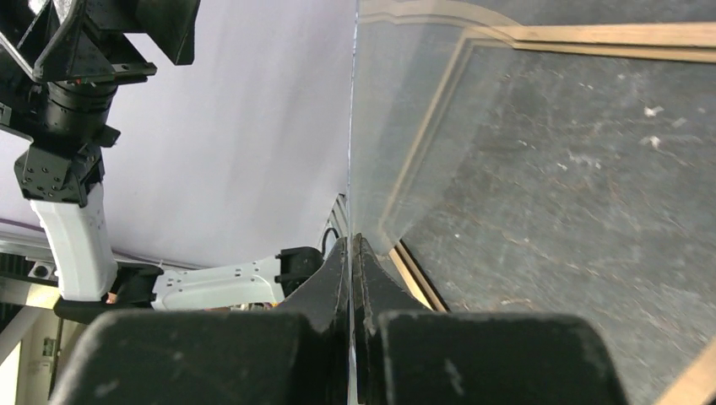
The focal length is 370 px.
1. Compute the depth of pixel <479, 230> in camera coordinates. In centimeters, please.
approx. 41.0 cm
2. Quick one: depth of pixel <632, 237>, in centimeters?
approx. 26.1 cm
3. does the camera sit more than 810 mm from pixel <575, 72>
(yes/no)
no
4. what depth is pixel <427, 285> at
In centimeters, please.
approx. 46.1 cm
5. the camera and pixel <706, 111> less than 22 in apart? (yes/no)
yes
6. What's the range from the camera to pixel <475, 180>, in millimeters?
approx. 438 mm
